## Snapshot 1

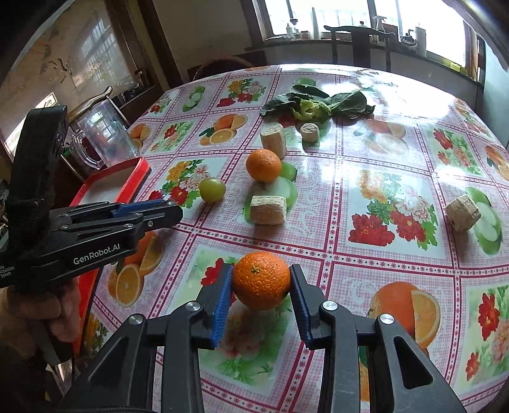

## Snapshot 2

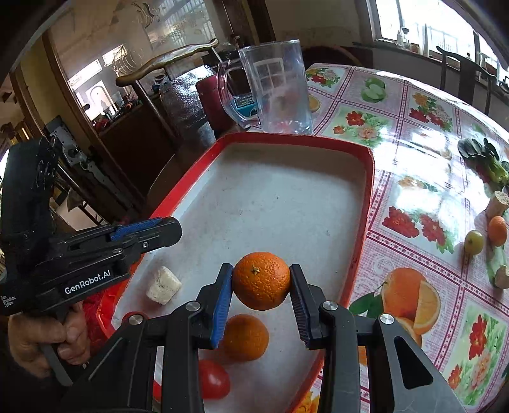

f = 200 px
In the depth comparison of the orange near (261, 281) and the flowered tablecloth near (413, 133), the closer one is the orange.
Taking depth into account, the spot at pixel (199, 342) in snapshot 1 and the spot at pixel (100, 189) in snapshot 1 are three hundred ninety millimetres apart.
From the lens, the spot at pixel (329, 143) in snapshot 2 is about two hundred eight millimetres away.
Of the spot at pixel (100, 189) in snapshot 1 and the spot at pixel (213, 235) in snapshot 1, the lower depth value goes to the spot at pixel (213, 235) in snapshot 1.
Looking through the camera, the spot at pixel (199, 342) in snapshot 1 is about sixty-four millimetres away.
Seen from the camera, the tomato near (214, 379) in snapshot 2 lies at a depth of ninety-five millimetres.
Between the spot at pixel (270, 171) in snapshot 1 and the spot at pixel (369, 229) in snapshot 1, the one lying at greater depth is the spot at pixel (270, 171) in snapshot 1.
